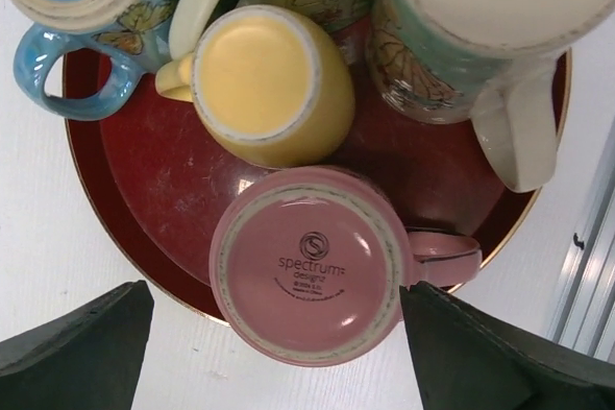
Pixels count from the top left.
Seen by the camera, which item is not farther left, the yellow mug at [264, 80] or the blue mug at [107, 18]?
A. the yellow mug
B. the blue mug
A
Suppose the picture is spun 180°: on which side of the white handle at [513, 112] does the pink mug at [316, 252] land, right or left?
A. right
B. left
A
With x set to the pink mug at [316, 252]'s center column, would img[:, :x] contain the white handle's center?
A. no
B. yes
A
